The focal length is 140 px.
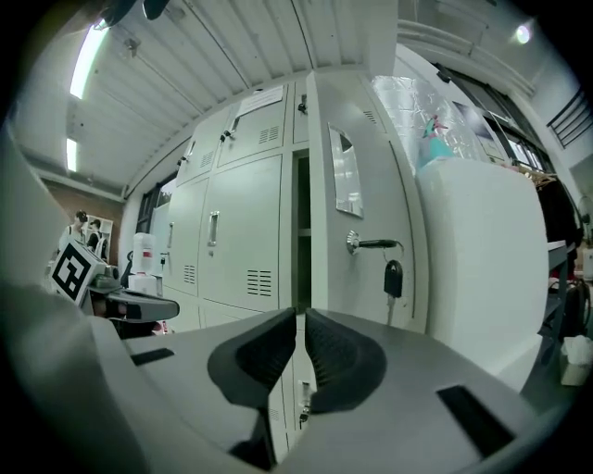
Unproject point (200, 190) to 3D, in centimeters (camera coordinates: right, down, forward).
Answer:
(-36.9, -19.2, 45.4)

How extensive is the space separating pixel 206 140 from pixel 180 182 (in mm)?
239

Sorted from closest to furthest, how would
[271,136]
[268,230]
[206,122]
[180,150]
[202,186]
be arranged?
1. [268,230]
2. [271,136]
3. [202,186]
4. [206,122]
5. [180,150]

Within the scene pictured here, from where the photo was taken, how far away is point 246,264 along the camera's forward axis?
34.7 centimetres

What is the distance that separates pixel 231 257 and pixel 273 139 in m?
0.385

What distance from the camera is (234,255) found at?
361mm

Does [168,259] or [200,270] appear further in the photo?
[168,259]

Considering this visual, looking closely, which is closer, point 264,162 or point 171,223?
point 264,162

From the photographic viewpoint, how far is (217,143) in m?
0.478

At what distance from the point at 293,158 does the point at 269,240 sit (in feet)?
0.767

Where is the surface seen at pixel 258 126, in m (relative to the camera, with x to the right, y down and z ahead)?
(-0.147, -0.420, 0.422)

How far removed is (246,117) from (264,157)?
299mm

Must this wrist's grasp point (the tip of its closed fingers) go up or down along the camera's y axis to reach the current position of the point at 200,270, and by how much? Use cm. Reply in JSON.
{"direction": "down", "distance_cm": 4.4}

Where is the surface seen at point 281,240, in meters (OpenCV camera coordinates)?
(-0.040, -0.001, 0.328)

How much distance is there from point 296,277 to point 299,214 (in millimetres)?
153

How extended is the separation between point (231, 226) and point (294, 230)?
19.0cm

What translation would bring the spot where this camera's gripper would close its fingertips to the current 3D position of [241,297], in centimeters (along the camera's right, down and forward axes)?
(-14.1, 9.5, 23.1)

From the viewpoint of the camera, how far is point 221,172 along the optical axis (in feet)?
1.409

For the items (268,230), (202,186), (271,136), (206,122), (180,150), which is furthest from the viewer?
(180,150)

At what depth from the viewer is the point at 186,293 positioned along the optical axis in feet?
1.339

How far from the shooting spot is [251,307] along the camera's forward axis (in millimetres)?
326

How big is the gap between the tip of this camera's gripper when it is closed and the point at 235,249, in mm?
304

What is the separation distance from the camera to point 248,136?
1.392 ft

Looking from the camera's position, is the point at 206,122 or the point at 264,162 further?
the point at 206,122

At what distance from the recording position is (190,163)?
52.3 centimetres

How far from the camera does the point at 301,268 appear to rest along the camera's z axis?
33.2 cm
